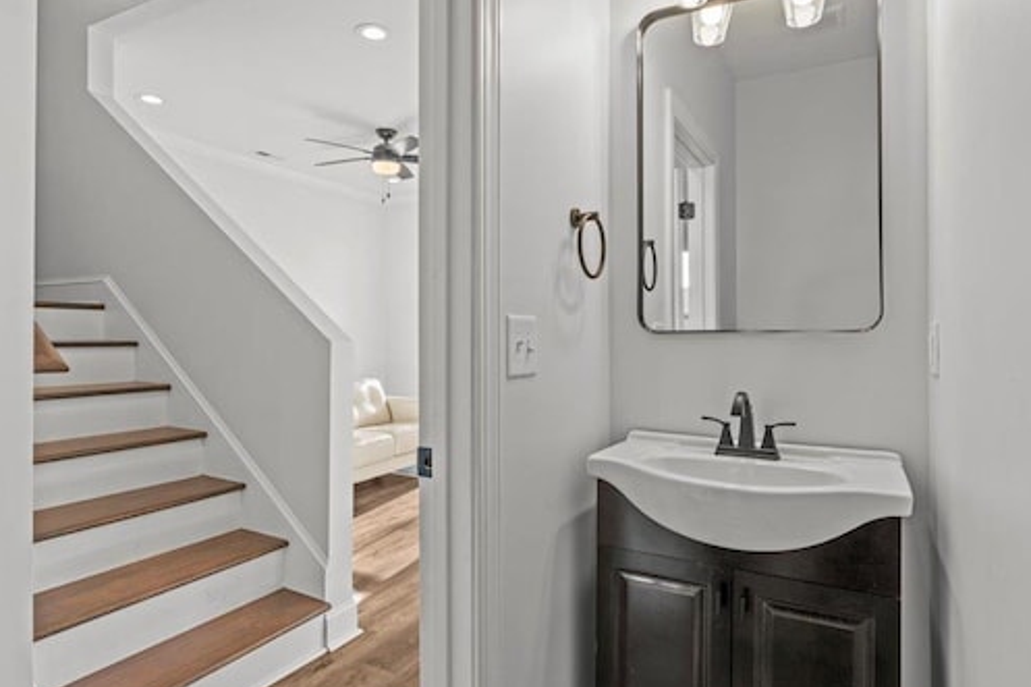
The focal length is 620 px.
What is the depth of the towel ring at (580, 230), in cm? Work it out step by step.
Edges: (579, 207), (595, 280)
Real size ≈ 19.6 cm
Size in the image = √((595 - 579)² + (280 - 207)²) = 75 px
Distance from the camera = focal length × real size / size in the image = 620 × 19.6 / 75 = 162.0 cm
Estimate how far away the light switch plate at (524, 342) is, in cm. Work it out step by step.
Edges: (521, 315), (521, 378)
Real size ≈ 14.0 cm
Size in the image = 378 - 315 = 63 px
Distance from the camera = focal length × real size / size in the image = 620 × 14.0 / 63 = 137.8 cm
